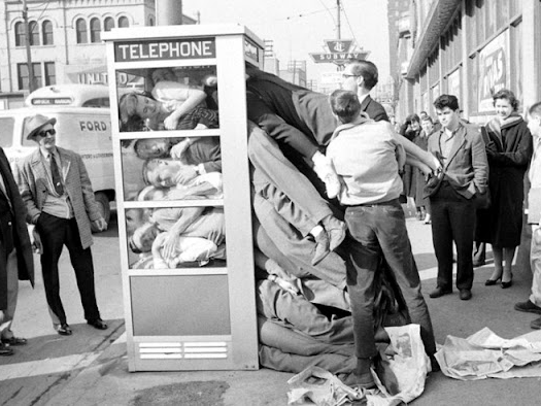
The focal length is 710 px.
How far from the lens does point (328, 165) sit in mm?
4529

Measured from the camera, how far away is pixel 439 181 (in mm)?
6719

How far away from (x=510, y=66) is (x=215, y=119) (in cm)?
628

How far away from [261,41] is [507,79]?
577 centimetres

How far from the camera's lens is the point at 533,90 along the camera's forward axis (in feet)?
26.7

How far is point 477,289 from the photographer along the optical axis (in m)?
7.17

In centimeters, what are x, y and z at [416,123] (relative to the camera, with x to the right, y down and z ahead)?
(263, -144, 1283)

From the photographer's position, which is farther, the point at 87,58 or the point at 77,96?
the point at 87,58

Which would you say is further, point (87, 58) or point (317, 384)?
point (87, 58)

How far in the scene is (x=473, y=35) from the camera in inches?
523

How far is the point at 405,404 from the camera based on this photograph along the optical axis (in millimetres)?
4297

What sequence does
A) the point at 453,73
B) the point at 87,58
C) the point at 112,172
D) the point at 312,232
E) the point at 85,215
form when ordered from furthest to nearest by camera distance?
the point at 87,58 → the point at 453,73 → the point at 112,172 → the point at 85,215 → the point at 312,232

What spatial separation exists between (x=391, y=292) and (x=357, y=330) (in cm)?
59

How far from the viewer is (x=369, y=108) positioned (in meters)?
5.34

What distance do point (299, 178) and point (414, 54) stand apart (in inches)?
829

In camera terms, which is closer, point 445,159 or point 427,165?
point 427,165

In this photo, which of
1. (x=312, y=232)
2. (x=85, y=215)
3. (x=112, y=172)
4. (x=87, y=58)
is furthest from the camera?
(x=87, y=58)

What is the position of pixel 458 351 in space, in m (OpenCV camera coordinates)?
(1.29, 1.02, 4.89)

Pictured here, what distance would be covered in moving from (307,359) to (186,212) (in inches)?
51.6

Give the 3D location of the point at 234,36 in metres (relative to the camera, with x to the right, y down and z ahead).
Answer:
(-0.24, -1.10, 4.73)

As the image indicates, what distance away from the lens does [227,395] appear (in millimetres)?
4569

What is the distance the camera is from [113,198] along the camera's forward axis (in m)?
13.3

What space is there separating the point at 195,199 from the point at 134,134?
0.61 metres
